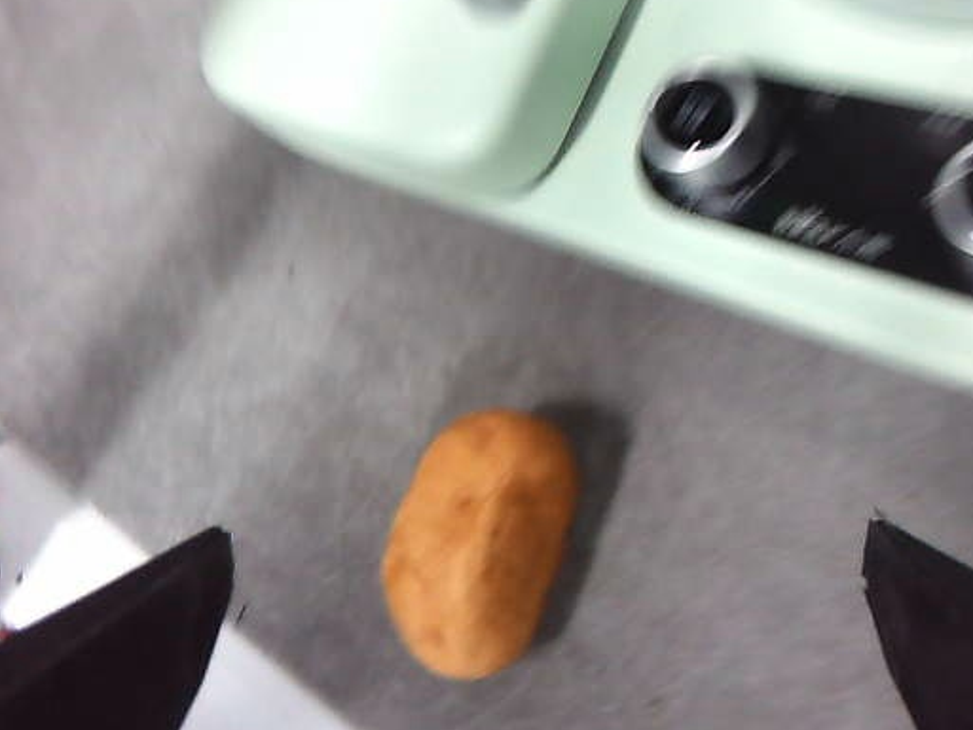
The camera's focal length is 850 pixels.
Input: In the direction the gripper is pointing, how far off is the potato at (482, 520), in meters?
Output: 0.130 m
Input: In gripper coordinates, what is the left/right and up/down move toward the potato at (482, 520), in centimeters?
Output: Left: 2.1 cm / down: 7.8 cm
